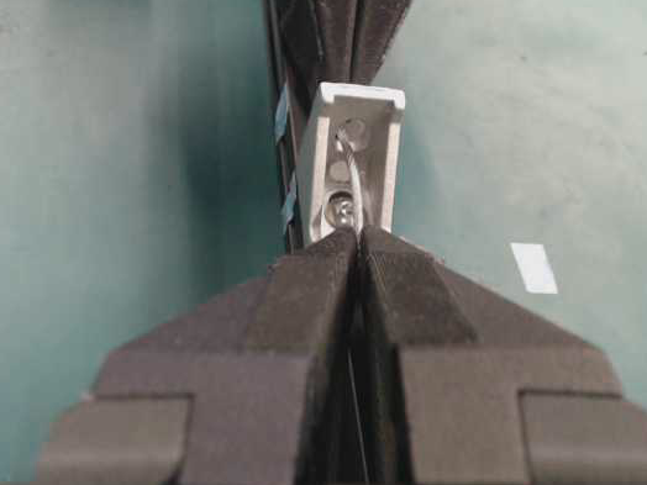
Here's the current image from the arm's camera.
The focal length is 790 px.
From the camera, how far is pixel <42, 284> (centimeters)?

19.5 cm

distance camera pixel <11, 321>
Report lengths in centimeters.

11.4 cm

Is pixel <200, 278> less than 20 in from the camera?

Yes

